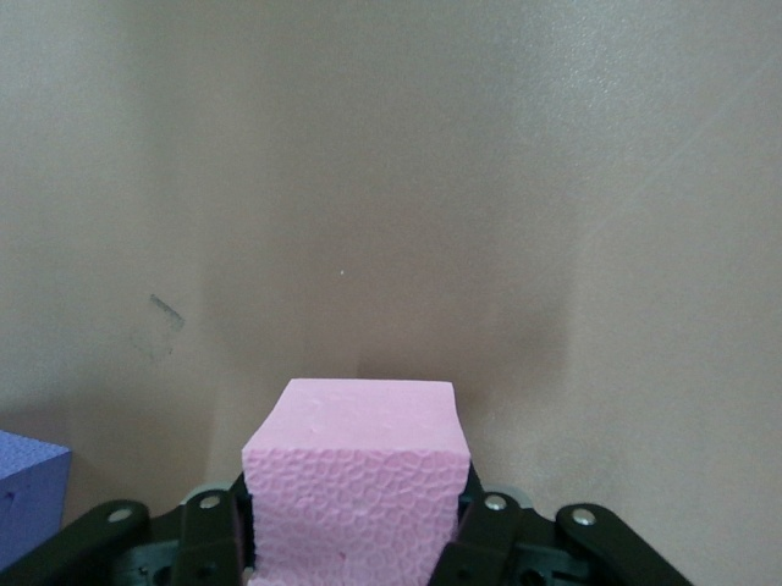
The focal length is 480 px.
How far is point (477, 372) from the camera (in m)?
0.18
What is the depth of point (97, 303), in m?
0.21
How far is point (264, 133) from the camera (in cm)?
19.5
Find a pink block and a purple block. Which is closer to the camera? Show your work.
Pink block: pixel (357, 464), depth ≈ 12.5 cm
Purple block: pixel (33, 466), depth ≈ 19.6 cm
Compare the depths: 12.5 < 19.6
Answer: pink block
